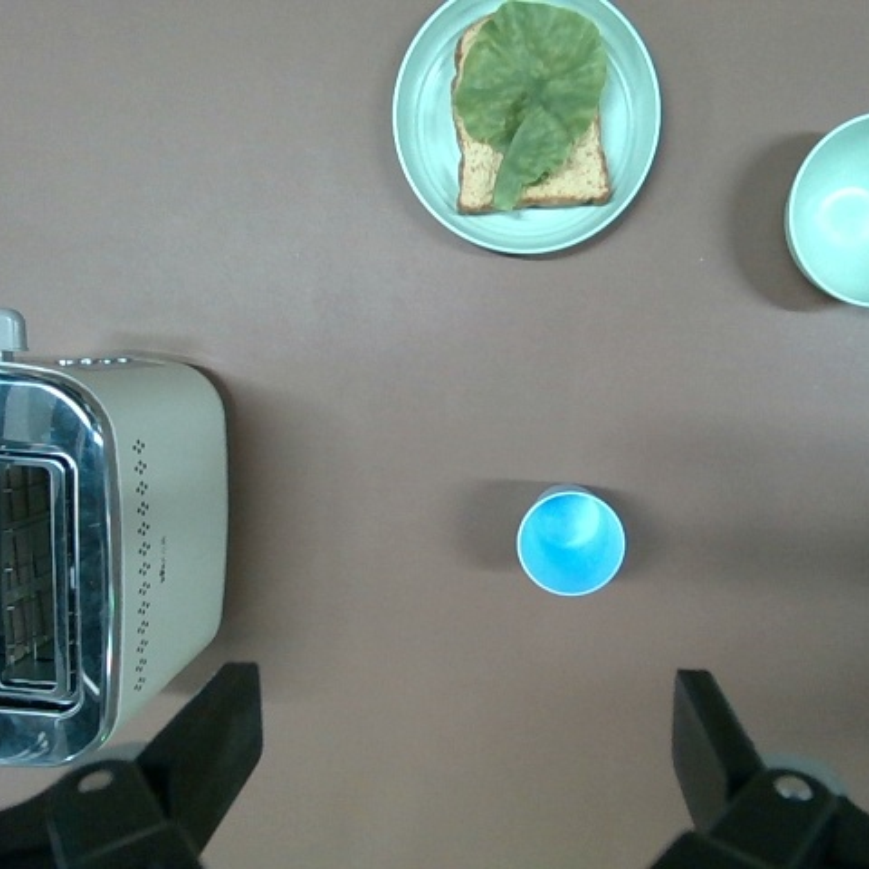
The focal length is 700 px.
**If the gripper needs to reach the toaster, does it go left or right from the camera's viewpoint?**
Left.

**Pulling a string tight with the toaster as the anchor and the bright cup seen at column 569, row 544 as the far end, which way does it stretch in the image, left or right?**
Right.

**If the camera were rotated 180 degrees about its viewing axis, would the bright cup appear to the right of the gripper?**
No.

